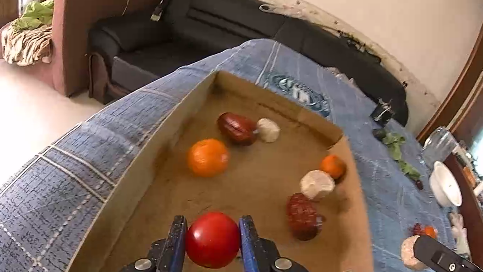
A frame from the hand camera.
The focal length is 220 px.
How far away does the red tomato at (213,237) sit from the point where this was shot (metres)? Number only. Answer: 0.106
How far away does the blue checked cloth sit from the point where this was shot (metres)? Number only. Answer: 0.140
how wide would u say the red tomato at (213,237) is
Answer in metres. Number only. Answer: 0.028
